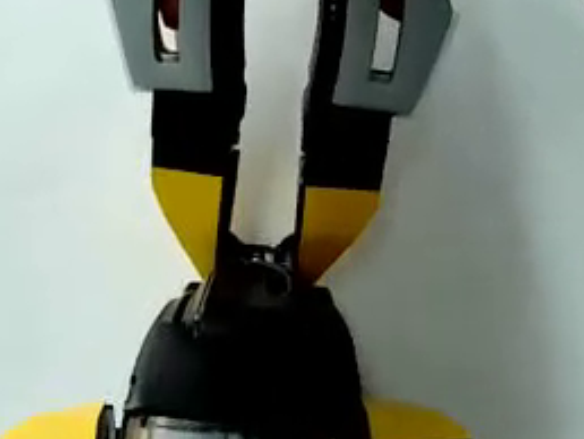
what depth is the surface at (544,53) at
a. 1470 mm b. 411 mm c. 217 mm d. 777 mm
c
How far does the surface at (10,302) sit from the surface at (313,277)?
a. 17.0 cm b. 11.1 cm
b
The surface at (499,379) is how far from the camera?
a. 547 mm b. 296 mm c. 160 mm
c
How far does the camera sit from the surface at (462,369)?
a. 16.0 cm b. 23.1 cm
a
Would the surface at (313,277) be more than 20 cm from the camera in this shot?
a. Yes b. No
b
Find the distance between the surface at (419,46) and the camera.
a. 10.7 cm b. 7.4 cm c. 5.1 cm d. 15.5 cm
a
